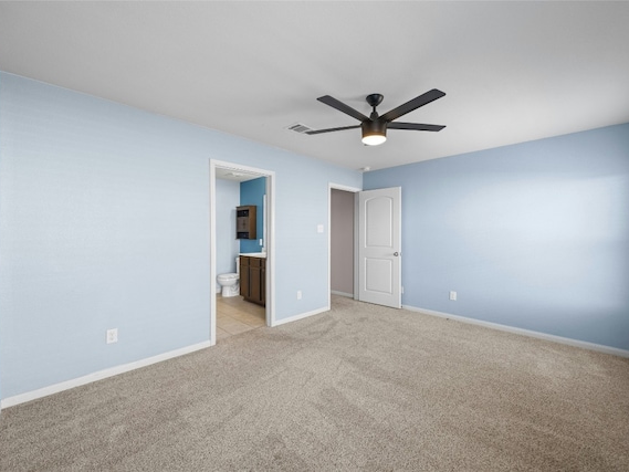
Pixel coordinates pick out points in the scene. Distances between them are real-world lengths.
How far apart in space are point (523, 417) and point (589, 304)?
2.07m

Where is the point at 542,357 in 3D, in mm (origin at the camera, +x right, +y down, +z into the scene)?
(2406, 1282, 2904)

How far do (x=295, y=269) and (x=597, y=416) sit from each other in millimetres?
3293

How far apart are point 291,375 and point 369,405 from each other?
77cm

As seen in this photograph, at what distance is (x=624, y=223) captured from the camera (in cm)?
292

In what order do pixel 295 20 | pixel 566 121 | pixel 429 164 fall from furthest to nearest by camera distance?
pixel 429 164 → pixel 566 121 → pixel 295 20

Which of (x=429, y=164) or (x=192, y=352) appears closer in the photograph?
(x=192, y=352)

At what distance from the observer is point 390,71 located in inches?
80.2

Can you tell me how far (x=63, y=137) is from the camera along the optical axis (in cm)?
237

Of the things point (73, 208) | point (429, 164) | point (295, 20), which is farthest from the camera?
point (429, 164)

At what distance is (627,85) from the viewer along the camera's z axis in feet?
7.11

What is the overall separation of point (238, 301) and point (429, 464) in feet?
14.0

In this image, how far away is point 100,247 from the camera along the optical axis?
2.52 m

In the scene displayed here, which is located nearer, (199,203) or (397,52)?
(397,52)

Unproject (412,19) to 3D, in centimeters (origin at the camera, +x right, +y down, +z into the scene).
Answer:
(55, -120, 155)

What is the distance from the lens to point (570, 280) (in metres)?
3.23

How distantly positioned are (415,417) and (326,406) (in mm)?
633

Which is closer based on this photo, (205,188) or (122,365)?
(122,365)

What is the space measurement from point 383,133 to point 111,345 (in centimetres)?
301

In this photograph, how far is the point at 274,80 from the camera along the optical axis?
7.23ft

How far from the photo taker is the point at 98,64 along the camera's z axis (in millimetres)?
2053

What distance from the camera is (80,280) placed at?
2.42 m

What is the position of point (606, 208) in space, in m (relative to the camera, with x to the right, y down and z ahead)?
(3.21, -0.30, 3.00)
